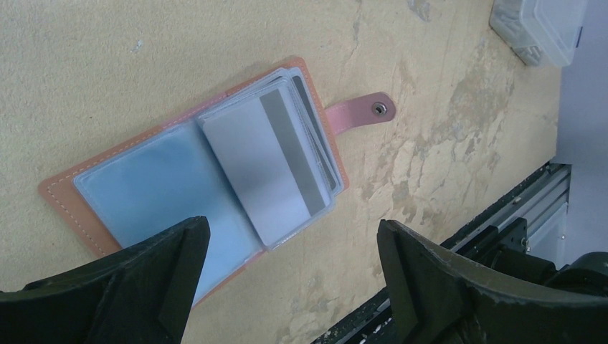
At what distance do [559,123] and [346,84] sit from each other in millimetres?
509

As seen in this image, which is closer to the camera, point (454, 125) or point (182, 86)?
point (182, 86)

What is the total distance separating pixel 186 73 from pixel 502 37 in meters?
0.359

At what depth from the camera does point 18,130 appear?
5.18 inches

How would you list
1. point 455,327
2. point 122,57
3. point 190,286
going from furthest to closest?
point 122,57 > point 190,286 > point 455,327

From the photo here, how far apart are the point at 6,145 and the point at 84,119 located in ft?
0.098

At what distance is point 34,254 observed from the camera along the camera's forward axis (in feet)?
0.462

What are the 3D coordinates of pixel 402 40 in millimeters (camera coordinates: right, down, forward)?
(80, -114, 261)

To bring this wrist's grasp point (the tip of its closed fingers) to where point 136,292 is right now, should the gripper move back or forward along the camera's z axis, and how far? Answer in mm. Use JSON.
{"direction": "back", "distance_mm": 63}

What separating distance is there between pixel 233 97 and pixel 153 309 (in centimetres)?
11.3

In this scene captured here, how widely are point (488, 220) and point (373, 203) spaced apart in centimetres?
24.1

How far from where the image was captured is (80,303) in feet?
0.210

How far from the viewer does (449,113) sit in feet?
1.043

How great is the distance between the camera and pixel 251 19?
0.601 ft

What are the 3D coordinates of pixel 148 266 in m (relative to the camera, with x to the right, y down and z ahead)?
(-0.048, 0.027, 0.092)

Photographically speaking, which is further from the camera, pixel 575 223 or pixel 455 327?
pixel 575 223

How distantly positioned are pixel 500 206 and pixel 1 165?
19.73 inches

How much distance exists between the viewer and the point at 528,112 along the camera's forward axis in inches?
17.06

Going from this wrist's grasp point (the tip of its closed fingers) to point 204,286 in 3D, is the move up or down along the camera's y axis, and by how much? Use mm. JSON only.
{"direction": "down", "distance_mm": 42}

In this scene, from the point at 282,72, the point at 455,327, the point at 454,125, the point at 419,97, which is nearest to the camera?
the point at 455,327

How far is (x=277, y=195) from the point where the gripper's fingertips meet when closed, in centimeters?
4.6

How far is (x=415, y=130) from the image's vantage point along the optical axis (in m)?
0.289

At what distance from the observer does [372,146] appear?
0.853 ft

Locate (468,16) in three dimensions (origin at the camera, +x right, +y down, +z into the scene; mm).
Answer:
(164, -162, 313)

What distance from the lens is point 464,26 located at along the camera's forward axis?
0.311 metres

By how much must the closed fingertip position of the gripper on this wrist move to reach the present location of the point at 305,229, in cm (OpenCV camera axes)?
(0.6, 1.7, 8.4)

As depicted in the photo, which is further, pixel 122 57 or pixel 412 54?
pixel 412 54
